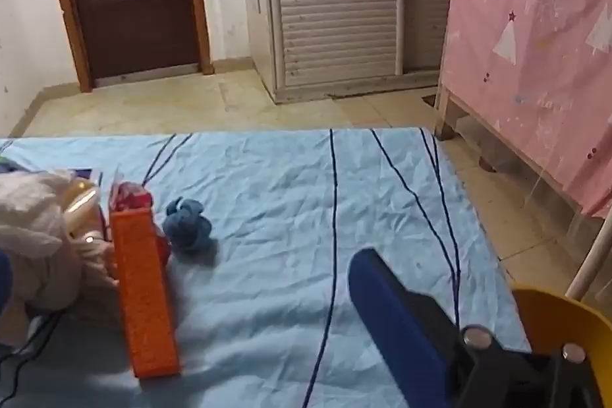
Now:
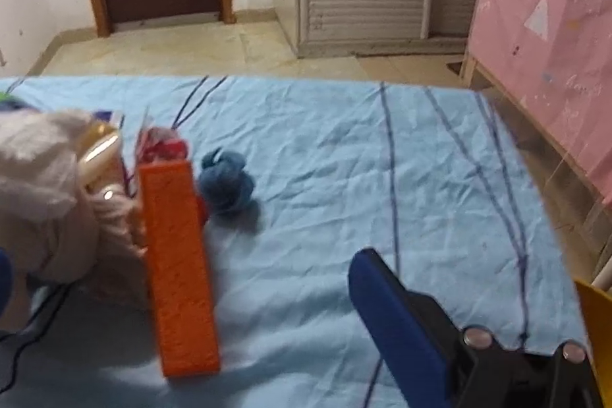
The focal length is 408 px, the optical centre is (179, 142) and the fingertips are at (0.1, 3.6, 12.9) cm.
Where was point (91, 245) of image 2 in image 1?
[76, 278]
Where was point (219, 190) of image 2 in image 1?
[180, 233]
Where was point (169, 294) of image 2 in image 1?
[137, 312]
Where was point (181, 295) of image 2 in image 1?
[146, 313]
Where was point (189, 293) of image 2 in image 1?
[153, 311]
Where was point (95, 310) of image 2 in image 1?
[81, 332]
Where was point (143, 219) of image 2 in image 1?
[115, 255]
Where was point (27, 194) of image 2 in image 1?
[25, 237]
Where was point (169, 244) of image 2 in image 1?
[136, 274]
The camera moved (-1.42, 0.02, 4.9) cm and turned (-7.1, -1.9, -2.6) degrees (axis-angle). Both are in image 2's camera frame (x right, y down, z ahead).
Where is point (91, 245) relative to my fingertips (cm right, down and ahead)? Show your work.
In image 1: (76, 278)
Lens distortion: too large to triangulate
Estimated depth ≈ 17.7 cm
Right of the camera ≈ -3.9 cm
Down from the camera ≈ 4.7 cm
Offset = (right, down, depth) − fingertips = (-3.9, 4.7, 17.7) − (0.1, 3.6, 12.9) = (-4.0, 1.1, 4.8) cm
Between the fingers? no
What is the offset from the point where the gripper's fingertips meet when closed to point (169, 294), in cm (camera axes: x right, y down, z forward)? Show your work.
In image 1: (137, 312)
Lens distortion: too large to triangulate
Estimated depth ≈ 15.4 cm
Right of the camera ≈ -0.4 cm
Down from the camera ≈ 6.0 cm
Offset = (right, down, depth) − fingertips = (-0.4, 6.0, 15.4) − (0.1, 3.6, 12.9) = (-0.5, 2.4, 2.5) cm
Between the fingers? no
